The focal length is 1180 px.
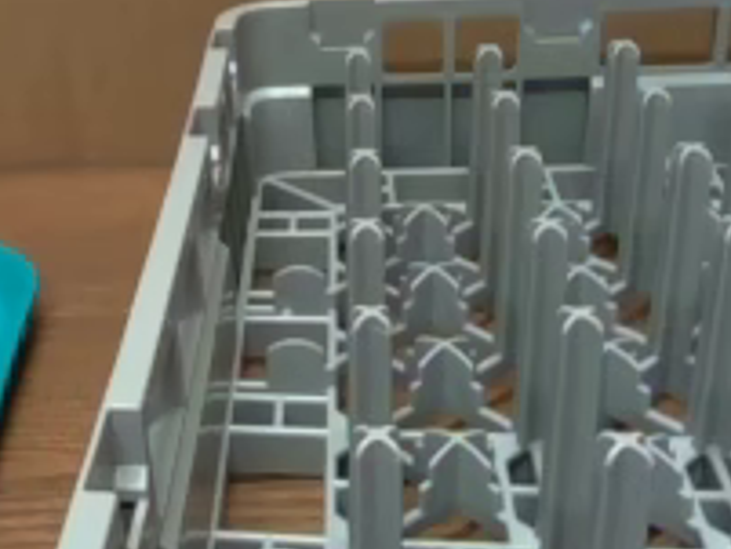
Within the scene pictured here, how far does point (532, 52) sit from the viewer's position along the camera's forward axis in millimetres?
552

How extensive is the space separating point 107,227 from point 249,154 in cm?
8.1

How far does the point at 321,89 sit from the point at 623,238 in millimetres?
149

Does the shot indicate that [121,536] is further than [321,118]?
No

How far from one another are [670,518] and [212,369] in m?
0.140

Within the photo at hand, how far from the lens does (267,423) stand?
422 millimetres

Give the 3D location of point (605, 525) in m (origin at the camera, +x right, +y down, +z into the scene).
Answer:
(0.051, 0.055, 0.282)

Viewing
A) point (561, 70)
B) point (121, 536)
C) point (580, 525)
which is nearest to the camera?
point (121, 536)

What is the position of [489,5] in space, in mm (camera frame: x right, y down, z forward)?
(52, -120, 544)

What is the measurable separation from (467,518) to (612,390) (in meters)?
0.071

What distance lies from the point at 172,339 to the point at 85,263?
0.790 ft

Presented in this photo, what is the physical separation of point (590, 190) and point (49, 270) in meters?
0.243

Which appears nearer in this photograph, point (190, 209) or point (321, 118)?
point (190, 209)

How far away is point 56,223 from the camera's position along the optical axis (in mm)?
569

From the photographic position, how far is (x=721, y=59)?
55.6 cm

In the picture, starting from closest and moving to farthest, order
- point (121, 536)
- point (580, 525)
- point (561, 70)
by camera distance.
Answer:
1. point (121, 536)
2. point (580, 525)
3. point (561, 70)

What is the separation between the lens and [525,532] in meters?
0.360

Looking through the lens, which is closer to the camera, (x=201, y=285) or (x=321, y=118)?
(x=201, y=285)

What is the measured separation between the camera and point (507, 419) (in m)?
0.429

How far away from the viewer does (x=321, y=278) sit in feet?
1.594

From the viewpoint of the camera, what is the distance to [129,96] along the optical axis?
24.15 inches

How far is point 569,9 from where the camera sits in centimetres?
54.7

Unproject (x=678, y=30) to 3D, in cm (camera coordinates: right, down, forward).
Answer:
(13.4, -10.9, 55.8)
